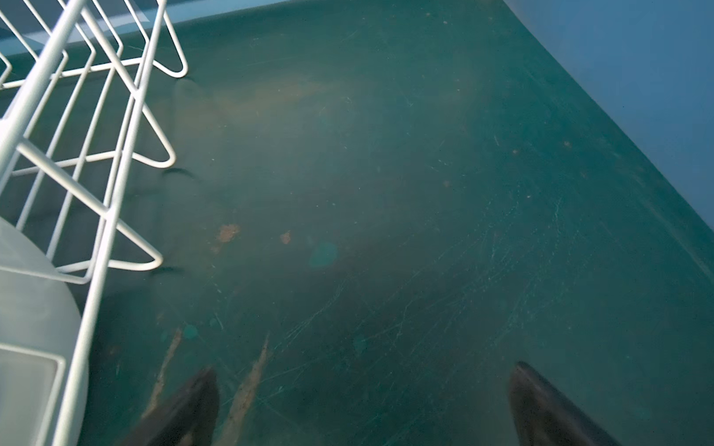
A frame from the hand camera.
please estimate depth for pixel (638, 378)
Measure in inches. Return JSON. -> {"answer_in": 6.0}
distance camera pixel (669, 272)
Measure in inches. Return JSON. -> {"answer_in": 6.8}
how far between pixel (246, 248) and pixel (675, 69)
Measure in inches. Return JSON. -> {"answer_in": 13.3}
